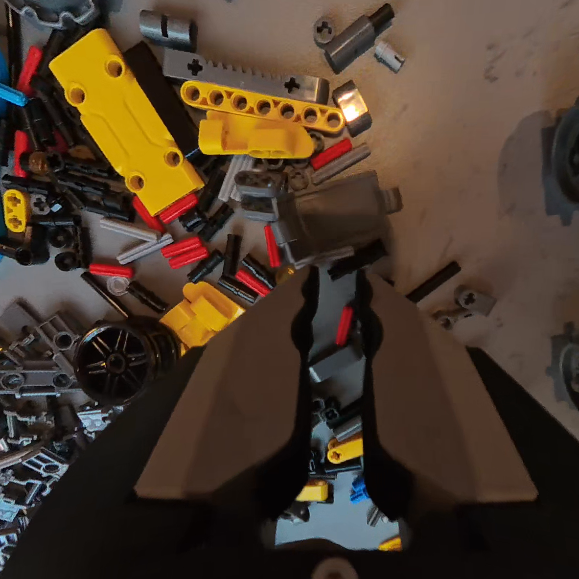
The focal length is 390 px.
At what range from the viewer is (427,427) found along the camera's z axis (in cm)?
7.1

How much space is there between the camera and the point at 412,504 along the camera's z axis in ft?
0.213

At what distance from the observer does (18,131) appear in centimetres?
15.6

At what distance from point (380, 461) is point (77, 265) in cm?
14.2

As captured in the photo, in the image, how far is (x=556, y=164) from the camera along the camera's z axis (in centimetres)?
12.9

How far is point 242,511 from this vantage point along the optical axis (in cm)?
6.5

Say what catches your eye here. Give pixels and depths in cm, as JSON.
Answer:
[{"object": "red pin", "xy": [344, 324], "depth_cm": 15.5}, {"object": "grey motor block", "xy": [327, 220], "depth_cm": 14.8}]

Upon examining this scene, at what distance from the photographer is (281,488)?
0.071 m

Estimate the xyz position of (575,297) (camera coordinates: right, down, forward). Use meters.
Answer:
(0.117, 0.004, 0.145)

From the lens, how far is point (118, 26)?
0.147 m

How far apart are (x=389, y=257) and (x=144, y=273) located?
0.321 feet

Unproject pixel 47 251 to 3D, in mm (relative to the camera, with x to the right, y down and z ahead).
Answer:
(-92, -14, 170)

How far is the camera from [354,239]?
0.149m

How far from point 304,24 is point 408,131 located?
0.050m
